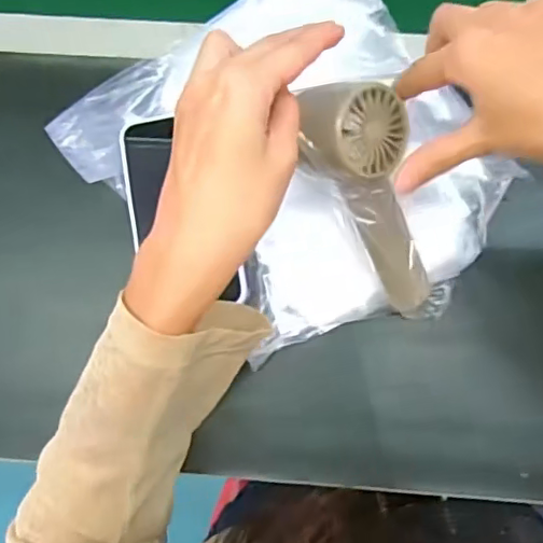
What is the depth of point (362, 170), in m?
0.37
